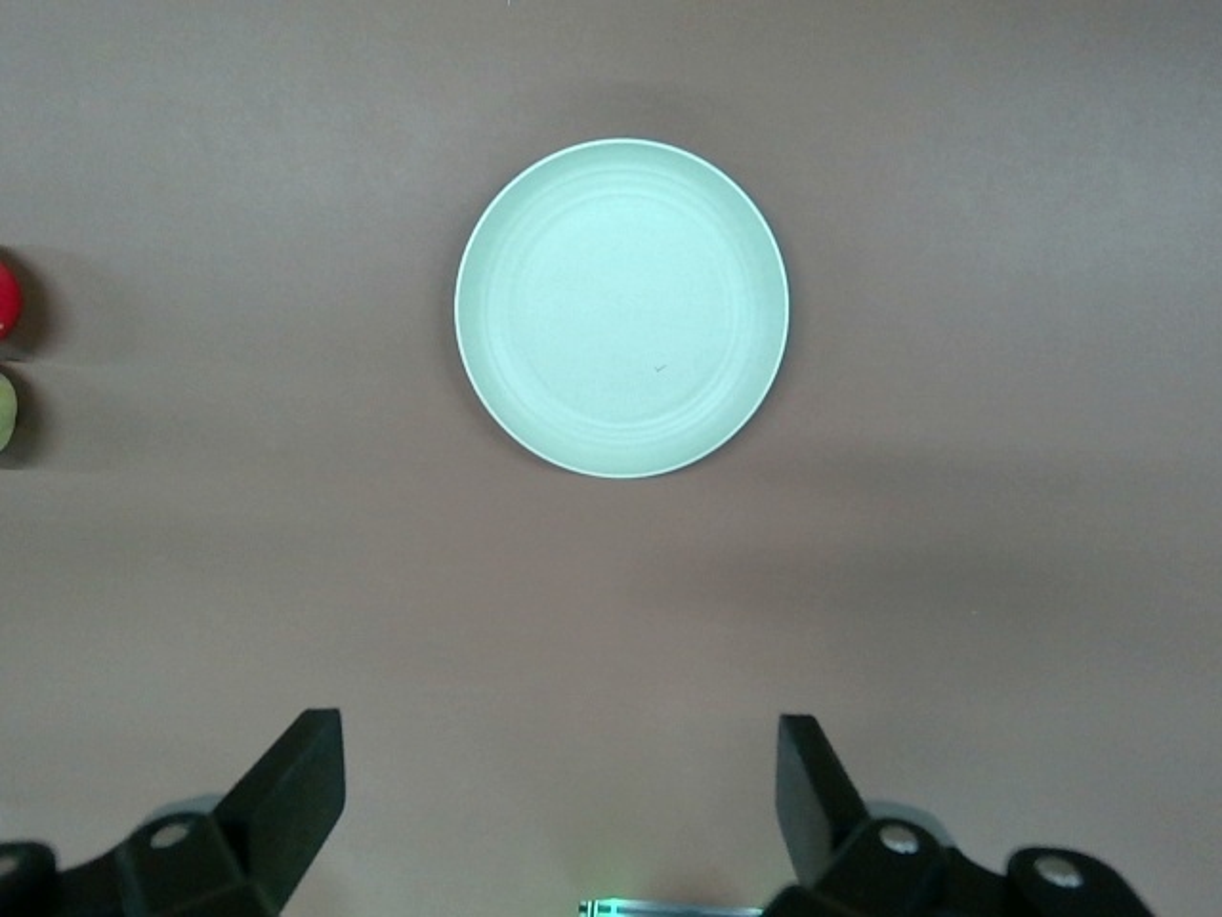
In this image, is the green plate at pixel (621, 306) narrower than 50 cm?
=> yes
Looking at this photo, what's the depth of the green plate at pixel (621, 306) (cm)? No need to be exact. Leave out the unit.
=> 51
